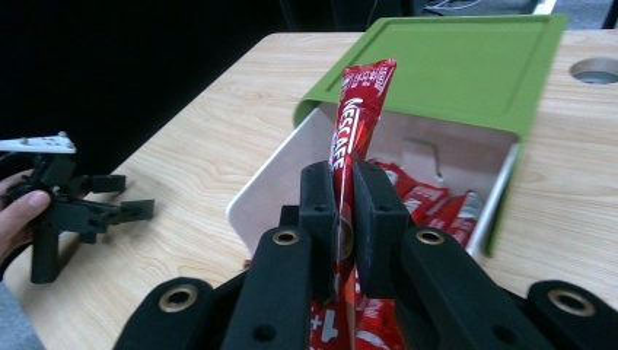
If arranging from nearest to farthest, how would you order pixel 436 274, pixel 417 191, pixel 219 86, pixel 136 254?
1. pixel 436 274
2. pixel 417 191
3. pixel 136 254
4. pixel 219 86

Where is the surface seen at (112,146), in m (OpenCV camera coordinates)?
(-0.512, -0.073, 0.825)

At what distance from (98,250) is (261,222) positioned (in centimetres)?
28.2

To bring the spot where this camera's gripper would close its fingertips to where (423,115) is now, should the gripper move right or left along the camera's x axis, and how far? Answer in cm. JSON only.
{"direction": "right", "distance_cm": 5.6}

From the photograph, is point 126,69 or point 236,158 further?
point 126,69

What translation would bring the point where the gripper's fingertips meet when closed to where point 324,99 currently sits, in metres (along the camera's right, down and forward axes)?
(0.002, -0.059, 0.109)

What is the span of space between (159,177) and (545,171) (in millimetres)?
455

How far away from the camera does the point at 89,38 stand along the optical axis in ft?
2.461

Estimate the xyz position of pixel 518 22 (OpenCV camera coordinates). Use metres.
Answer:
(0.147, -0.106, 0.220)

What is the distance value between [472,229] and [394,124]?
0.297ft

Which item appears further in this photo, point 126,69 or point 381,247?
point 126,69

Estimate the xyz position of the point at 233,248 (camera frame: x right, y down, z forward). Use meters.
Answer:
(-0.076, 0.076, 0.324)

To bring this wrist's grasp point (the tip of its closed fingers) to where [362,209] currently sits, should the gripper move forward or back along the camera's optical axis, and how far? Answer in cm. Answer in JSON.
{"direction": "back", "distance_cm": 2.7}

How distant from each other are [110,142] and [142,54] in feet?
0.843

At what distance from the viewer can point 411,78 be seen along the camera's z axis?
0.215 meters

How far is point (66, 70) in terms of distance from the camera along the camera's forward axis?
718mm

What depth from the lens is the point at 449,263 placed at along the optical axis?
0.063 m

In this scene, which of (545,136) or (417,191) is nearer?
(417,191)

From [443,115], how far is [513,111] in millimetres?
34

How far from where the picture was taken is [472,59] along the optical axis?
0.684ft

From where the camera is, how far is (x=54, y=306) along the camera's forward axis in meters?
0.342

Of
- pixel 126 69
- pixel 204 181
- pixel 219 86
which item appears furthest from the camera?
pixel 126 69

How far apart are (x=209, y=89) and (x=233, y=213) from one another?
44.7 centimetres

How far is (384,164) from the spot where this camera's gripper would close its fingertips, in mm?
166

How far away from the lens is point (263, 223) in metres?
0.222

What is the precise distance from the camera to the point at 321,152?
0.252 meters

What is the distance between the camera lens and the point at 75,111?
74.4cm
